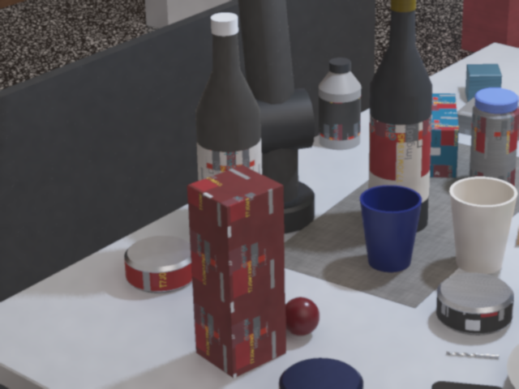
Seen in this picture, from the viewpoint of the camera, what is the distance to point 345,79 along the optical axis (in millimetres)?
1897

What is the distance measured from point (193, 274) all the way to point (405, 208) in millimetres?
327

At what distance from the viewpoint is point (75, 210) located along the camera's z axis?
78.84 inches

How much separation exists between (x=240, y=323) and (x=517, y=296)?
354 millimetres

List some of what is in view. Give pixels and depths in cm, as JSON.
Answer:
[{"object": "can", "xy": [474, 304], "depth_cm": 147.9}, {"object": "bottle", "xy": [401, 112], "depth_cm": 162.3}]

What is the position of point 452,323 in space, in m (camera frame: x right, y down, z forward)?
(0.212, 0.142, 1.489)

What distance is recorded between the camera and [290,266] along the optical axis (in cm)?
163.4

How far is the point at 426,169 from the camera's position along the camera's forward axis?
1.67 m

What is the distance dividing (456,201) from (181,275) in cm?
33.1

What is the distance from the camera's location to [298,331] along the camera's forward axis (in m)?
1.48

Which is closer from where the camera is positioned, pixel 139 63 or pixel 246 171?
pixel 246 171

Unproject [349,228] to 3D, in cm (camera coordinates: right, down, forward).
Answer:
(11.4, 4.2, 171.7)

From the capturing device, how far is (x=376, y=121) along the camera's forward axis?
164.5 cm

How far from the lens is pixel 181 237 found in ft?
5.60

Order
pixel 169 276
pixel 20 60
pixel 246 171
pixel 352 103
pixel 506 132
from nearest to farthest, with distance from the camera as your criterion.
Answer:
1. pixel 246 171
2. pixel 169 276
3. pixel 506 132
4. pixel 352 103
5. pixel 20 60

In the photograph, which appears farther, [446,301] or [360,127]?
[360,127]

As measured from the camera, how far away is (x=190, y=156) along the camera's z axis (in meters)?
2.17

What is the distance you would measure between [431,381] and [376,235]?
235mm
